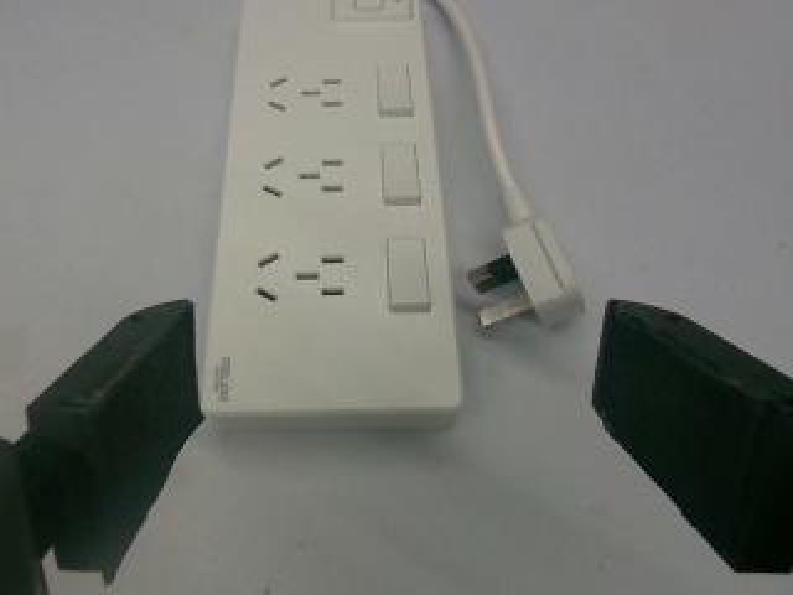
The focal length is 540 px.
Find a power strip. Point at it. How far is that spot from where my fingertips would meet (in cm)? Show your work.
Where the fingertips would meet: pixel (388, 328), depth ~ 11.2 cm
Power strip: pixel (330, 353), depth ~ 18.0 cm
Ahead = object depth - fingertip depth = 18.0 - 11.2 = 6.8 cm
Right of the fingertips ~ -1.4 cm
Down from the fingertips ~ 1.2 cm
Straight-line distance = sqrt(ahead**2 + right**2 + down**2) = sqrt(6.8**2 + (-1.4)**2 + 1.2**2) = 7.0 cm
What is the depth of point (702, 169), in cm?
24.0
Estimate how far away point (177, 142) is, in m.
0.251
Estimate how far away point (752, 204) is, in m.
0.232
